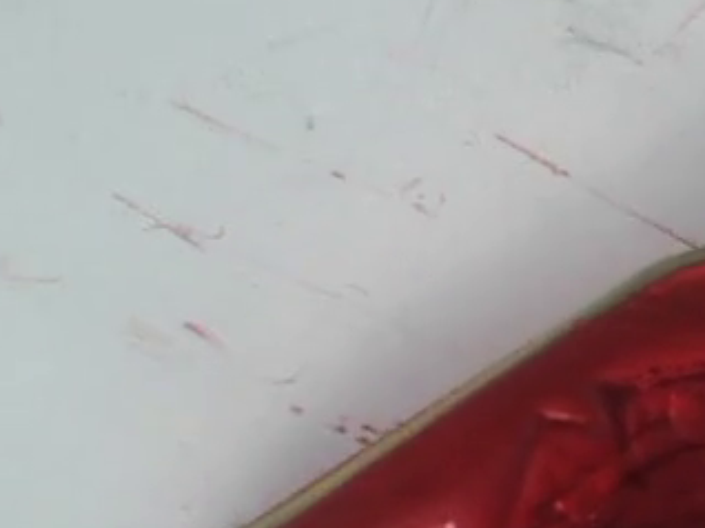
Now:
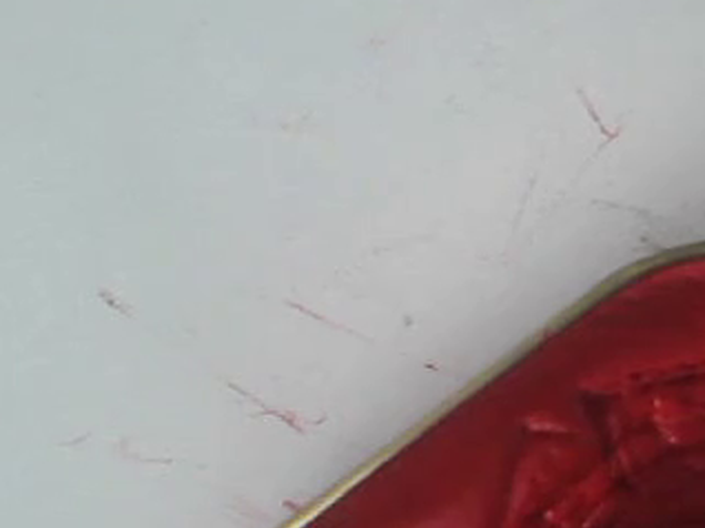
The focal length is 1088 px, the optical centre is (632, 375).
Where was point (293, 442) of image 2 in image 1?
[190, 261]
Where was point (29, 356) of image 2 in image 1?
out of view
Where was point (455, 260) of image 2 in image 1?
[360, 56]
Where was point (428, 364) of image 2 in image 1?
[335, 174]
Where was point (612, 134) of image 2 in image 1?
out of view
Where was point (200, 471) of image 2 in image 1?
[89, 293]
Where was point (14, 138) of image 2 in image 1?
out of view
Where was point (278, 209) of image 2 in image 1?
out of view
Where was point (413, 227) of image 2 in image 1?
[311, 18]
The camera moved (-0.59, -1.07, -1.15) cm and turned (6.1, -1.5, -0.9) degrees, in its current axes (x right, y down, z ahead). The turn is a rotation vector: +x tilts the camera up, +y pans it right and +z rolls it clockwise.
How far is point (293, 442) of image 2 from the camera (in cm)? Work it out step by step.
In image 1: (190, 261)
Lens distortion: small
Corrected for the turn = (190, 261) rotated by (-6.1, 1.5, 0.9) degrees = (226, 371)
Disparity in y = 371 - 442 = -71 px
Pixels from centre = 371 - 375 = -4 px
Depth = (focal length · move down - pixels from centre · move ahead) / disparity = (1088 · (-1.07) - (-4) · (-1.15)) / (-71) = (-1164.16 - 4.6) / (-71) = -1168.76 / (-71) = 16.5 cm
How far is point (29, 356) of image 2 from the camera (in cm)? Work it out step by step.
In image 1: out of view, so can't triangulate
Estimated depth ≈ 16.8 cm
